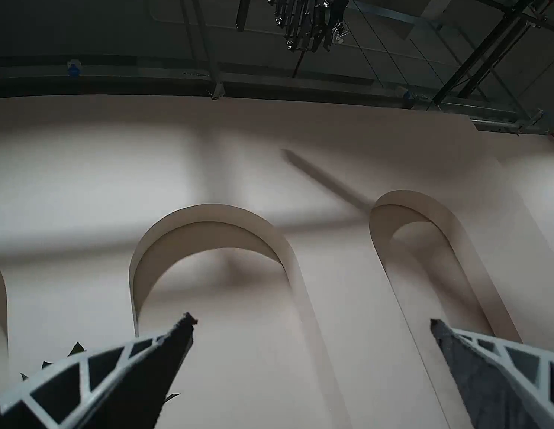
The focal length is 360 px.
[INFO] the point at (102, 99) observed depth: 6.8ft
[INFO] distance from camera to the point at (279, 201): 6.6ft
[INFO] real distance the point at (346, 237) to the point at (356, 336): 1.9ft
